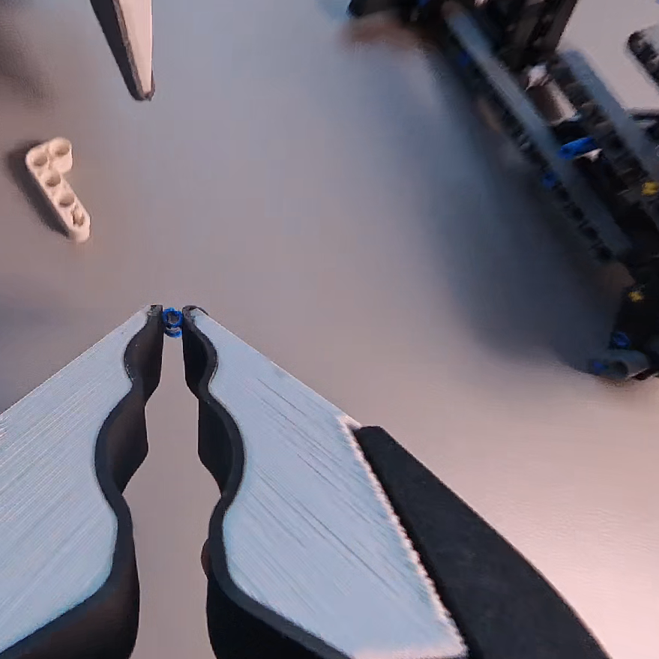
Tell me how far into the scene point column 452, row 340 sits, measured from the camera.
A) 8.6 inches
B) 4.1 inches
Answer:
A) 8.6 inches
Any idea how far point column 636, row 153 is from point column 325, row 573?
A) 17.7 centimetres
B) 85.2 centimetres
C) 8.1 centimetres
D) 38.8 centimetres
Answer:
A) 17.7 centimetres
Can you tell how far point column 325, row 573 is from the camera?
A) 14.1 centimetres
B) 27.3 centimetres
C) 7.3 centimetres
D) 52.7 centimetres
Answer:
C) 7.3 centimetres
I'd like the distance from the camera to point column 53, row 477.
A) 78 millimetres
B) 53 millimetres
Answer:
A) 78 millimetres
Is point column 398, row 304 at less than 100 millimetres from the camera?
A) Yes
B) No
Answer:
B) No
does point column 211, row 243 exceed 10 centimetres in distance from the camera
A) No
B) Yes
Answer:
B) Yes
